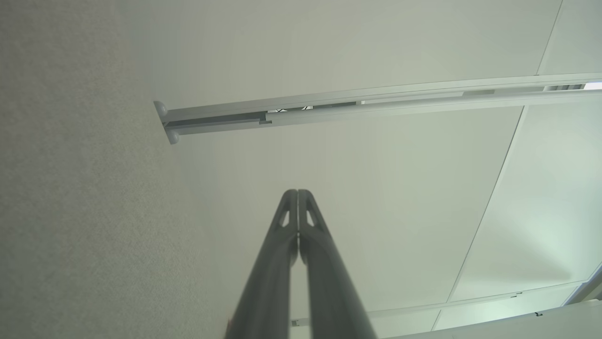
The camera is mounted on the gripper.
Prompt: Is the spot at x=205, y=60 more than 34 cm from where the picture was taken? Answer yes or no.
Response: yes

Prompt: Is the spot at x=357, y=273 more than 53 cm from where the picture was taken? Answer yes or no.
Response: yes

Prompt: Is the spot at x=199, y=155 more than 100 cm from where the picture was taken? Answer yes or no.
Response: no

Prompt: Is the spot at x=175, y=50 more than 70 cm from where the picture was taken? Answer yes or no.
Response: no

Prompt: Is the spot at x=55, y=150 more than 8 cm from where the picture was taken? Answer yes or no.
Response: yes

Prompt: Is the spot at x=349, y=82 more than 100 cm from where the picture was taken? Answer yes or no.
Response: no

